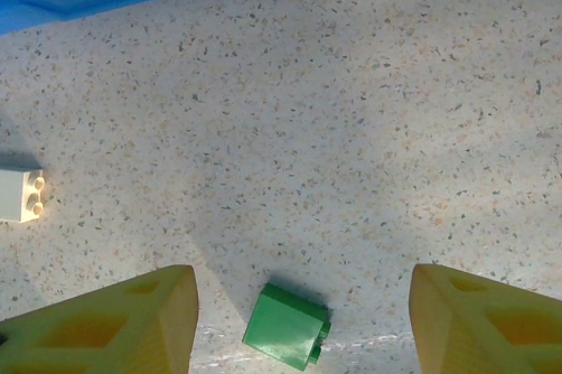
Not the length, the width: how wide is the green brick at [286, 327] in centimeters?
Answer: 4.1 centimeters
what is distance between the cream brick at [7, 195] and the green brick at [286, 327]
[centimeters]
Answer: 18.7 centimeters
